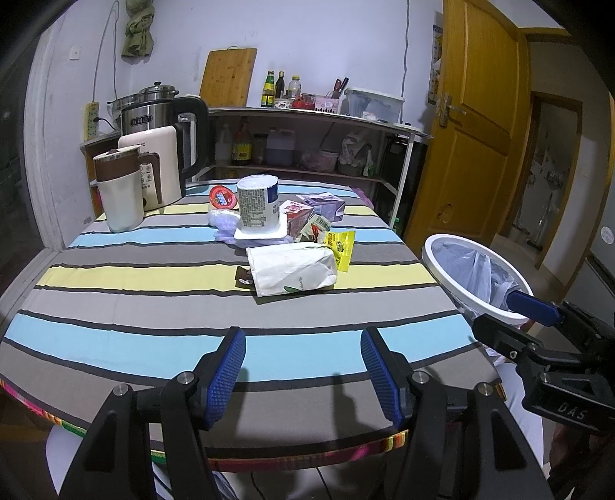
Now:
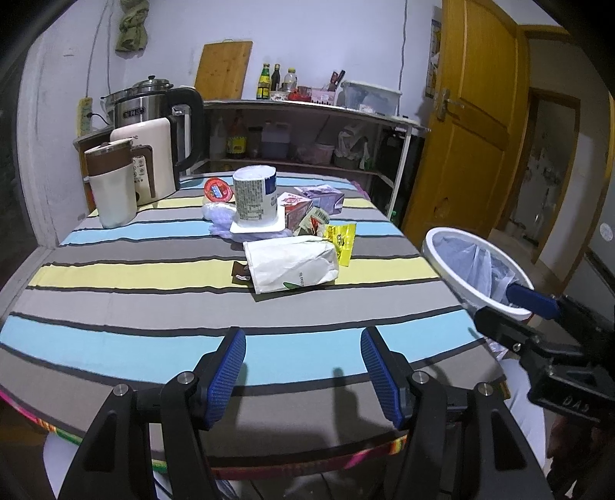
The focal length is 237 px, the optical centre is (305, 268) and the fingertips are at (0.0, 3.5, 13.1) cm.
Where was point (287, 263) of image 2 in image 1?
[288, 268]
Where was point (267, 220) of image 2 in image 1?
[269, 227]
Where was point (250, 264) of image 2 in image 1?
[252, 269]
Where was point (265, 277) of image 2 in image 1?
[266, 281]
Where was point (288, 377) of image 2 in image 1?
[287, 375]
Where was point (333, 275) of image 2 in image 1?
[331, 280]
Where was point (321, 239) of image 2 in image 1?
[320, 246]
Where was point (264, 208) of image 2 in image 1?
[266, 216]
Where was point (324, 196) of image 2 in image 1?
[326, 203]
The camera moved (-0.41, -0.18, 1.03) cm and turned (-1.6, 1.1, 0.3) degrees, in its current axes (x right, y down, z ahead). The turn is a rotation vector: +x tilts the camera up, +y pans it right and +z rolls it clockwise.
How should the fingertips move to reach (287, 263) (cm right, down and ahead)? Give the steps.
In image 1: (288, 268)
Lens distortion: small
Corrected for the turn = (288, 268) rotated by (1.6, -1.1, -0.3) degrees = (283, 261)
Shift in x = 283 − 287 = -4 px, too small to triangulate
Depth ≈ 20.7 cm
Right of the camera = (x − centre x) × depth ÷ focal length = (287 − 305) × 20.7 ÷ 237 = -1.6 cm
Down from the camera = (y − centre y) × depth ÷ focal length = (263 − 268) × 20.7 ÷ 237 = -0.4 cm
Offset = (right, down, depth) − fingertips = (-1.6, -0.4, 20.7) − (0.0, 3.5, 13.1) = (-1.6, -3.9, 7.6) cm
Between the fingers? no
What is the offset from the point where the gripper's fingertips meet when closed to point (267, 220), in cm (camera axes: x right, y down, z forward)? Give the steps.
In image 1: (269, 227)
Lens distortion: small
Corrected for the turn = (269, 227) rotated by (1.6, -1.1, -0.3) degrees = (264, 220)
Shift in x = 264 − 267 = -3 px, too small to triangulate
Depth ≈ 25.4 cm
Right of the camera = (x − centre x) × depth ÷ focal length = (267 − 305) × 25.4 ÷ 237 = -4.1 cm
Down from the camera = (y − centre y) × depth ÷ focal length = (220 − 268) × 25.4 ÷ 237 = -5.1 cm
Offset = (right, down, depth) − fingertips = (-4.1, -5.1, 25.4) − (0.0, 3.5, 13.1) = (-4.1, -8.6, 12.3) cm
Between the fingers? no
